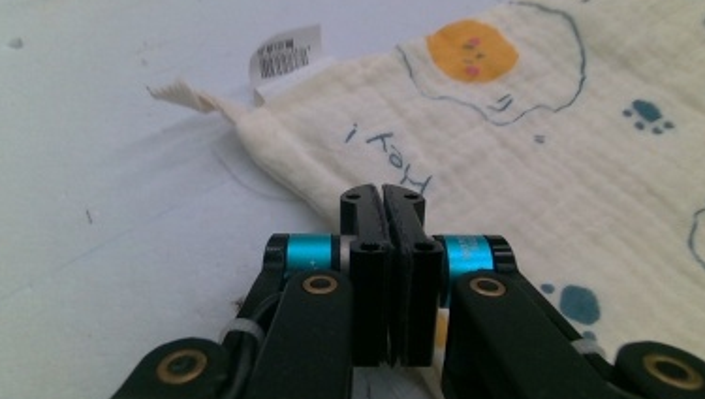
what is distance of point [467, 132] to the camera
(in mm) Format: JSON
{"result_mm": 143}
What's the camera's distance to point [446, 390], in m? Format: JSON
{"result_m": 0.077}
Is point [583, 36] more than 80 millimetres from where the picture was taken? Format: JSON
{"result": true}
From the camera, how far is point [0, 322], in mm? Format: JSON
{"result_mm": 101}
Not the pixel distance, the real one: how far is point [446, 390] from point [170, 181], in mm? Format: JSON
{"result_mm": 100}
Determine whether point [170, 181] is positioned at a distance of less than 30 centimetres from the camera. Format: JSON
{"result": true}
